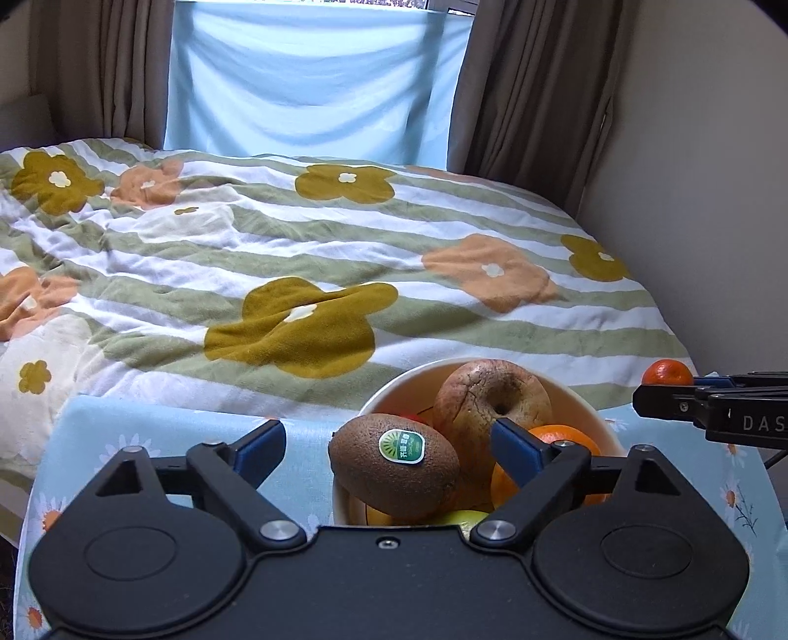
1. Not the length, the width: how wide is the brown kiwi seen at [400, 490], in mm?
~61 mm
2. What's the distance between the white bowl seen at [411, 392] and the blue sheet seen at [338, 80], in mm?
~1305 mm
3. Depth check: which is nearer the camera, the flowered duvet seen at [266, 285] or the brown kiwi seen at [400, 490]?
the brown kiwi
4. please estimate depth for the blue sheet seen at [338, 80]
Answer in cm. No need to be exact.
~108 cm
